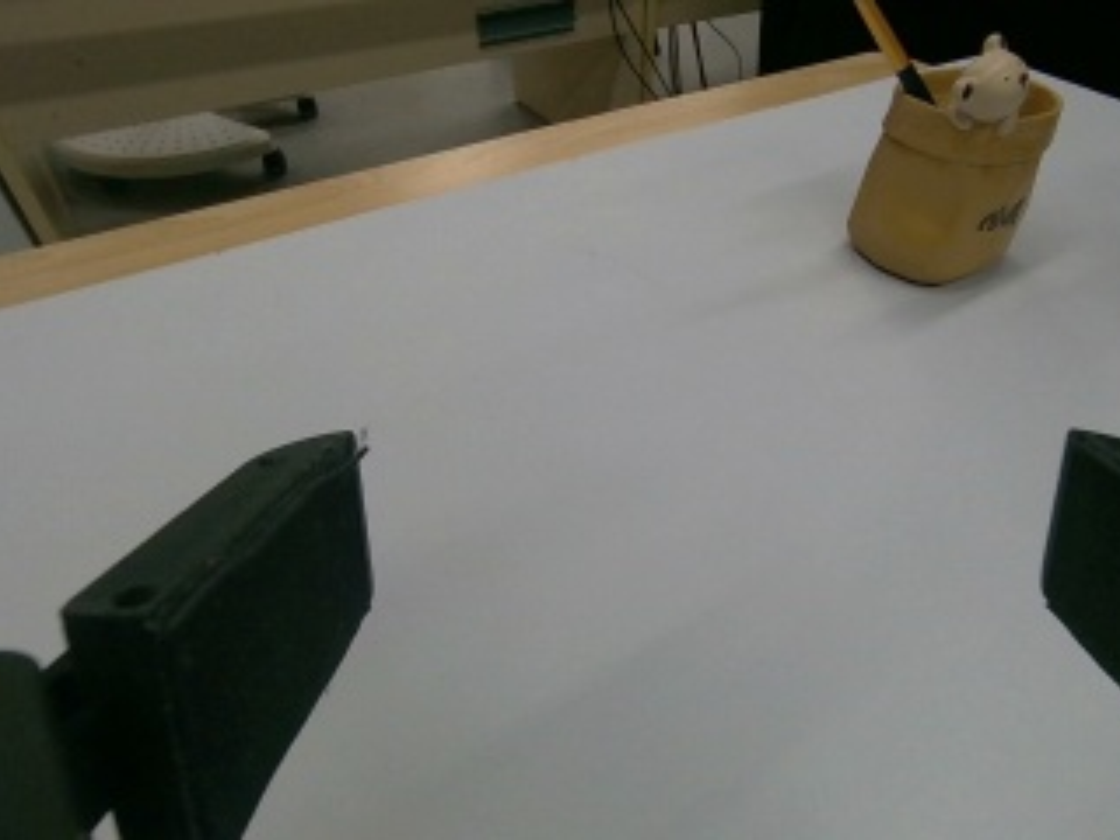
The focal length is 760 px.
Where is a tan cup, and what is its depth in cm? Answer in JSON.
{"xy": [950, 176], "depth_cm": 32.4}
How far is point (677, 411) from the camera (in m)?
0.289
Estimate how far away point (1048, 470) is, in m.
0.269
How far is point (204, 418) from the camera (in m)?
0.280
